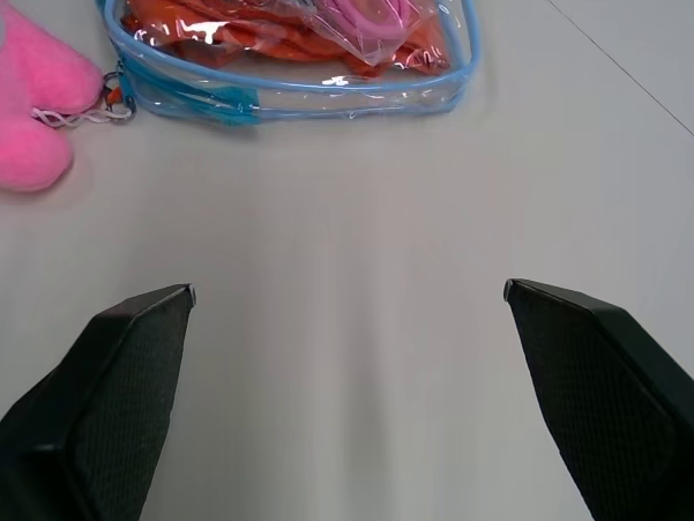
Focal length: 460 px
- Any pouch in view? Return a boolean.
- true
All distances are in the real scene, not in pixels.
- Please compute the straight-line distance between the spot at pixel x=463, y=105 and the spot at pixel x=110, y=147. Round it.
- approx 20 cm
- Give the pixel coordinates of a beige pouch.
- I can't answer that: there isn't a beige pouch in the photo.
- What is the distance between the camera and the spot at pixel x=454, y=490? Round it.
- 18 cm, roughly.
